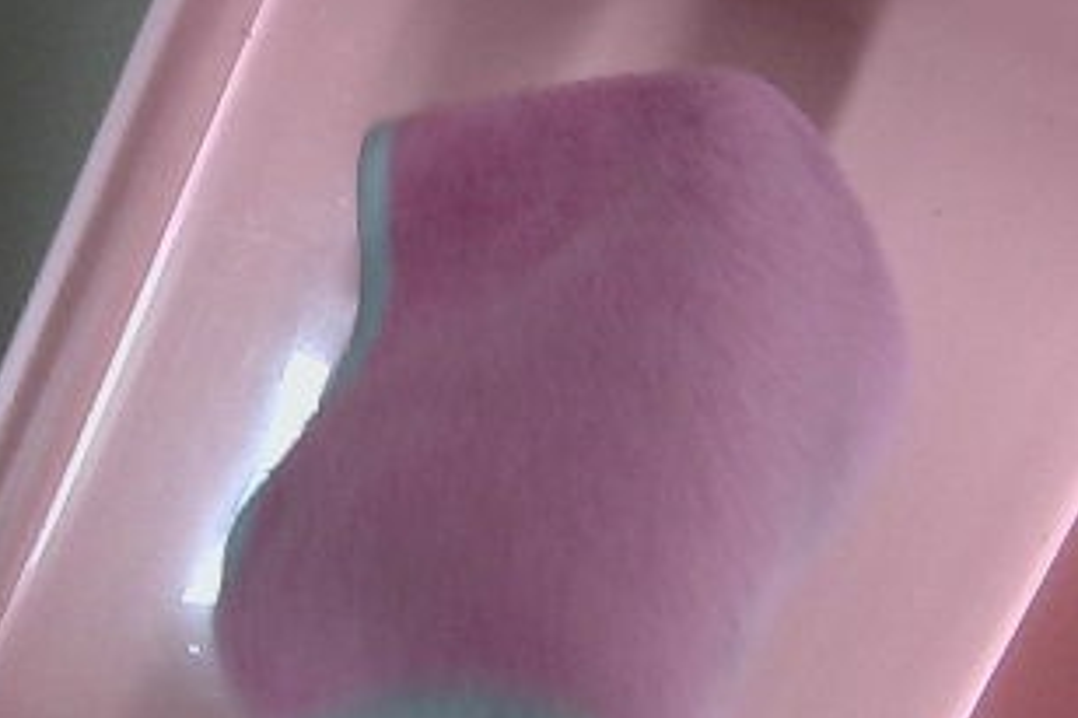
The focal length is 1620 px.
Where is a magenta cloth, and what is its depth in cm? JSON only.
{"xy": [621, 380], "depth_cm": 18.8}
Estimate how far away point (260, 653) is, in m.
0.192
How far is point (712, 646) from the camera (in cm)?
18.0
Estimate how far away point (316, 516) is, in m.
0.195
